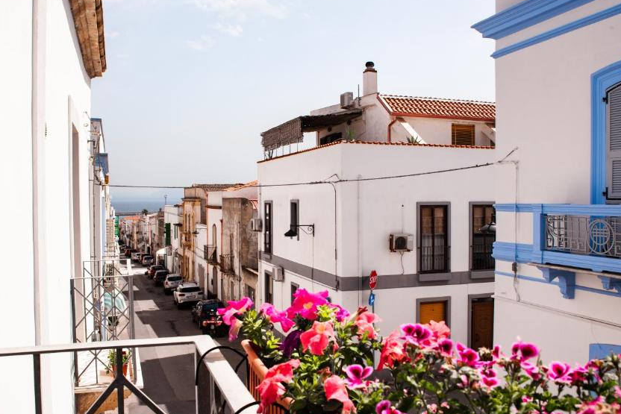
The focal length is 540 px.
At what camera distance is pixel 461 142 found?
1671 centimetres

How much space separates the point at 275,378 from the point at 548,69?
6.43 meters

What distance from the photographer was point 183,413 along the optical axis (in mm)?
12163

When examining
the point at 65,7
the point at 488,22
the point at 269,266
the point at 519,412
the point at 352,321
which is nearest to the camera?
the point at 519,412

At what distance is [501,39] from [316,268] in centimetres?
802

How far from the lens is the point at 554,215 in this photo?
21.0ft

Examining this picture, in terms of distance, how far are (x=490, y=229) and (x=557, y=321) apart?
4.18 m

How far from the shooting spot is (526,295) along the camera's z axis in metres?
7.08

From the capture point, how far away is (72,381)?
5157 millimetres

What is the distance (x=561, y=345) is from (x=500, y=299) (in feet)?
3.66

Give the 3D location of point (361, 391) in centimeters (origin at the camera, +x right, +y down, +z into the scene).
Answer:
(16, 56, 164)

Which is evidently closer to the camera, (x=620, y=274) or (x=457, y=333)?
(x=620, y=274)

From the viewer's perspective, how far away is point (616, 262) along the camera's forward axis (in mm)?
5502

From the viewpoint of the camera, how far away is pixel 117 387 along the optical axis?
2071mm

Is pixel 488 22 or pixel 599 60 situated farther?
pixel 488 22

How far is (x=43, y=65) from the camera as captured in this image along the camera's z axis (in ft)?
11.8

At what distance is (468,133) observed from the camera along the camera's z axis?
16728 mm

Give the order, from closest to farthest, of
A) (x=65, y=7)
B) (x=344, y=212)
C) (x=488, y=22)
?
1. (x=65, y=7)
2. (x=488, y=22)
3. (x=344, y=212)

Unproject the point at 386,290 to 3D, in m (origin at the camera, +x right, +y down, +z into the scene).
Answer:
(1.85, 2.04, 13.13)

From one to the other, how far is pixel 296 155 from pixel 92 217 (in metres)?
7.01

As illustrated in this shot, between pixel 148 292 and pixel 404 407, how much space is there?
33.0m

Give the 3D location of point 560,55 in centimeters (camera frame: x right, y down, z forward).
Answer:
(305, -185, 663)
